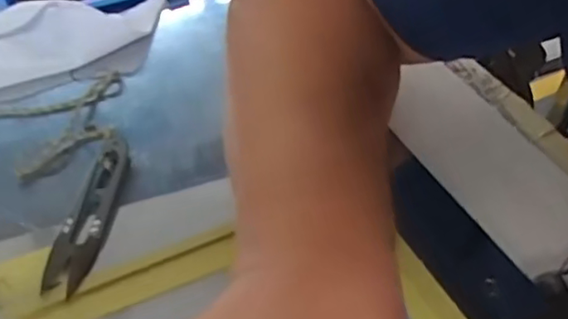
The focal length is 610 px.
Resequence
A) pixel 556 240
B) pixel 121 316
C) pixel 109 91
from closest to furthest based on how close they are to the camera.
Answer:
pixel 121 316, pixel 556 240, pixel 109 91

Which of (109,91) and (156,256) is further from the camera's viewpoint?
(109,91)

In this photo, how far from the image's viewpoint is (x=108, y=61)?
0.440 meters

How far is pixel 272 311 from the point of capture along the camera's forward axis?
0.709 feet

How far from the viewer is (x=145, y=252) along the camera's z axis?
0.323 meters

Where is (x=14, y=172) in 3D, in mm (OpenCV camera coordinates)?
(-161, 8, 364)

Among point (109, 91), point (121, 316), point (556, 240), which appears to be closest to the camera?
point (121, 316)

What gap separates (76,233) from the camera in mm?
327

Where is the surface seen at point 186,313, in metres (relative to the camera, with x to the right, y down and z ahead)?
(-0.048, 0.075, 0.297)

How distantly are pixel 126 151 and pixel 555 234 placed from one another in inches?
10.23

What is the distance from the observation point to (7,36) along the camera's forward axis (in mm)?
433

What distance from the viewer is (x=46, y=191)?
14.05 inches

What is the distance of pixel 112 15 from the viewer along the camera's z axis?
0.460m

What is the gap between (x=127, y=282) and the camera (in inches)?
12.24

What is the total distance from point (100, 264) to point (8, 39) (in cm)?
20.7

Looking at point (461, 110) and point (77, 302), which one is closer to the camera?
point (77, 302)

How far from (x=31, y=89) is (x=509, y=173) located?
32.2 centimetres

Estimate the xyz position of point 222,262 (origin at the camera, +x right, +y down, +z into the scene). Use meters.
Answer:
(-0.032, 0.054, 0.321)

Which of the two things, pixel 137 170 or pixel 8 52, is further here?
pixel 8 52

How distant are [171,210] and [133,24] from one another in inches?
6.97

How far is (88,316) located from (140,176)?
0.093m

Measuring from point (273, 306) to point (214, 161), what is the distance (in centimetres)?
17.4

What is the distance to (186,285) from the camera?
0.312 metres
